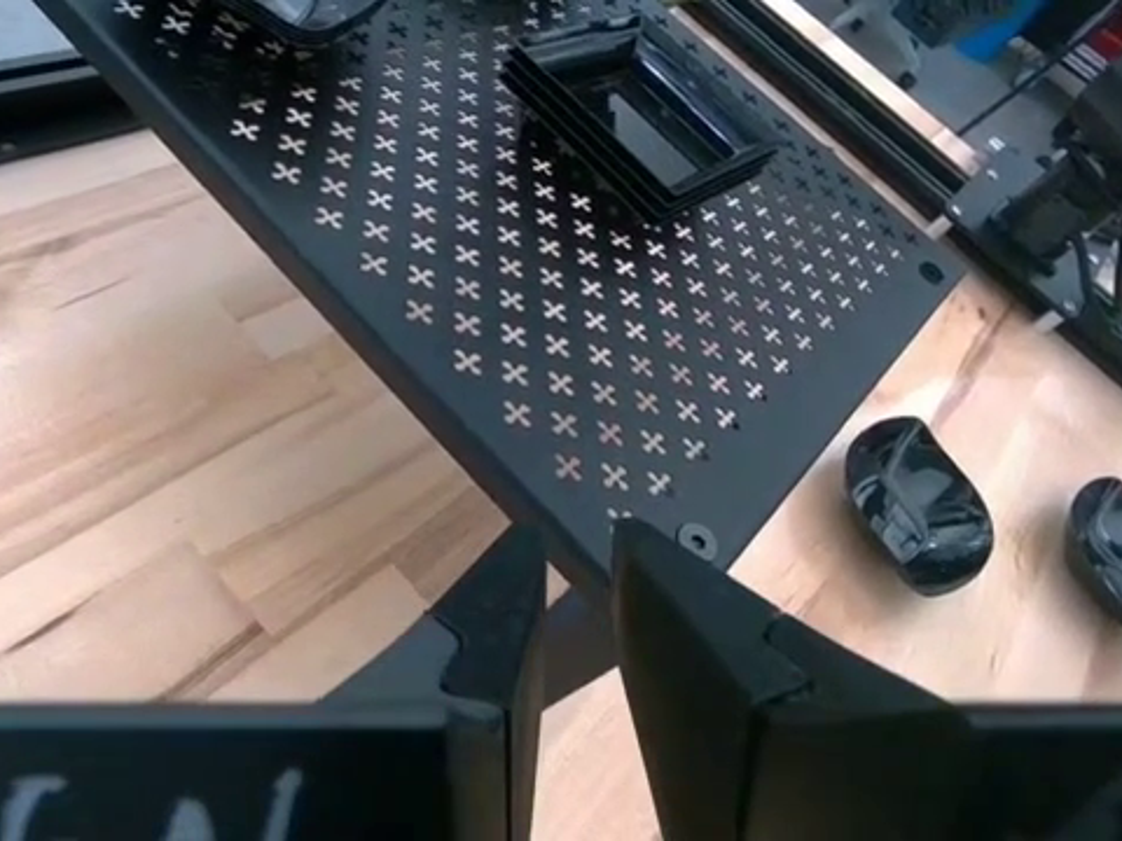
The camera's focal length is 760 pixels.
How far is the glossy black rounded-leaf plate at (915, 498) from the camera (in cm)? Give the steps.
True size ≈ 8.5 cm
Edge pixels: (864, 430), (970, 578)
Size in pixels = √((970 − 864)² + (578 − 430)²) = 182 px
Depth = focal length × true size ÷ size in pixels = 760 × 8.5 ÷ 182 = 35.5 cm
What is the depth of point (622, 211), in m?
0.221
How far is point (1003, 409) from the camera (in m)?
0.492
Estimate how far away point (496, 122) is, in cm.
22.2
